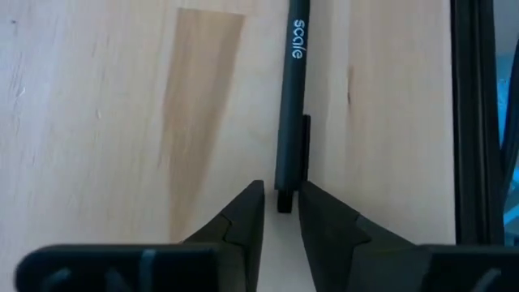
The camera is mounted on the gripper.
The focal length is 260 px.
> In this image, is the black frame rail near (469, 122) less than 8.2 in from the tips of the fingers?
yes
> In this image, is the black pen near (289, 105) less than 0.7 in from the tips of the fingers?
no
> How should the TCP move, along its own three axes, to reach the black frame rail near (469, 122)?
3.3 in to the right, 1.0 in up, 0.8 in forward
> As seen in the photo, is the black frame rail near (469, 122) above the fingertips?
yes
